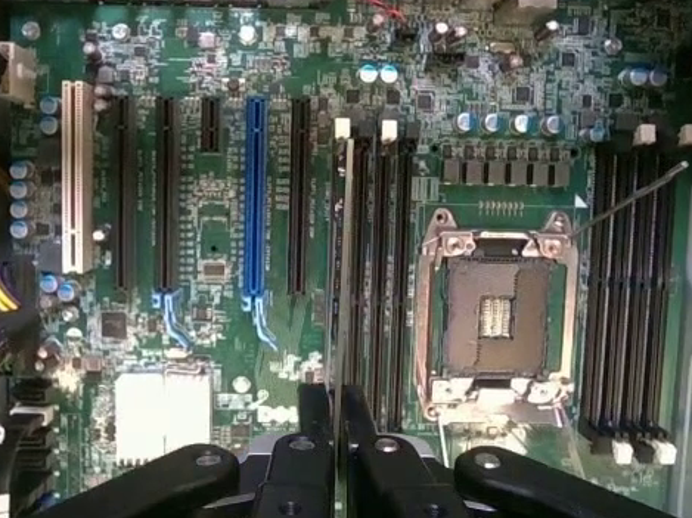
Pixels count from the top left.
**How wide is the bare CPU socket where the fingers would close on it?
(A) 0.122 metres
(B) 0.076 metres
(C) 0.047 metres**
C

